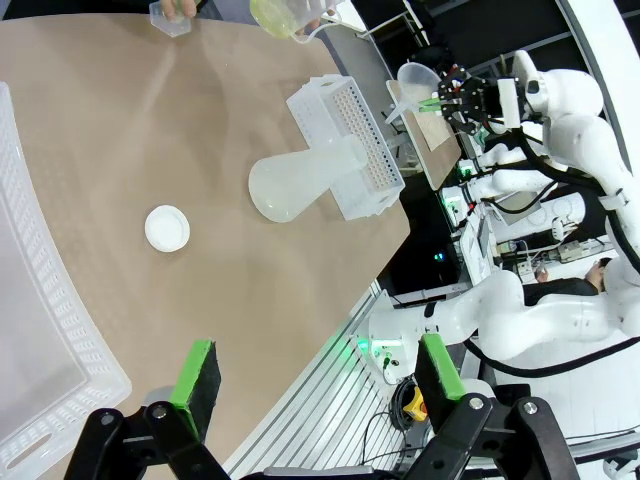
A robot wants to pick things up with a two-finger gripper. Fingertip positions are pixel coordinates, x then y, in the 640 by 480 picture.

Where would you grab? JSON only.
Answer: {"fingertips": [[330, 137], [345, 180]]}

